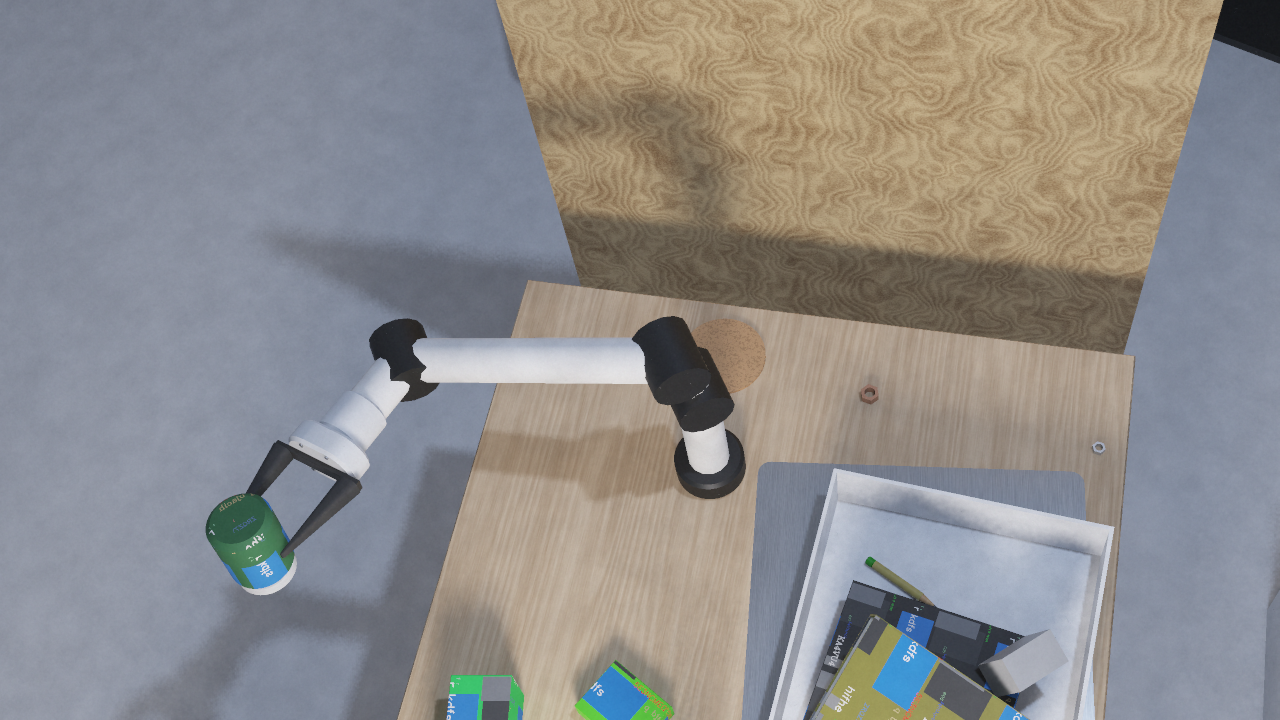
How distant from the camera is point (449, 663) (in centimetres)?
175.4

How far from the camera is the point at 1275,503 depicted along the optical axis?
8.164 feet

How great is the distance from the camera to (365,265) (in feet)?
9.635

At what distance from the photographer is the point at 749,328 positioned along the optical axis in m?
1.912

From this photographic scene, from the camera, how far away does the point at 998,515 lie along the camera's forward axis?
5.585ft

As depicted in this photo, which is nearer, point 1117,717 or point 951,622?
point 951,622

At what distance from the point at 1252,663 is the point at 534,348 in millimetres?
1353

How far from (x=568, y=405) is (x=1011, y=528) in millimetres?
537

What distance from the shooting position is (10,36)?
3.346 meters

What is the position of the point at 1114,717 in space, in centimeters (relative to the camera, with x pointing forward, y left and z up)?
(235.7, -70.9, -53.4)

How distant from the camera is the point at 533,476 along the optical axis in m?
1.855

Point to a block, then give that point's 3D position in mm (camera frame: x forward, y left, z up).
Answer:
(1023, 663), at (1559, -379, -300)

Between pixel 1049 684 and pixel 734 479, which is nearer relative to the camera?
pixel 1049 684

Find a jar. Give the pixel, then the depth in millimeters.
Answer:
(251, 543), 1529 millimeters

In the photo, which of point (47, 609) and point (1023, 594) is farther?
point (47, 609)

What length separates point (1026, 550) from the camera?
1.730m

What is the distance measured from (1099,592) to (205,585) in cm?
159.1

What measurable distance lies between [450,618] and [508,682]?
15.0 centimetres

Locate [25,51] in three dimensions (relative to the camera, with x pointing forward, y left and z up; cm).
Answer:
(331.9, 129.3, 64.9)
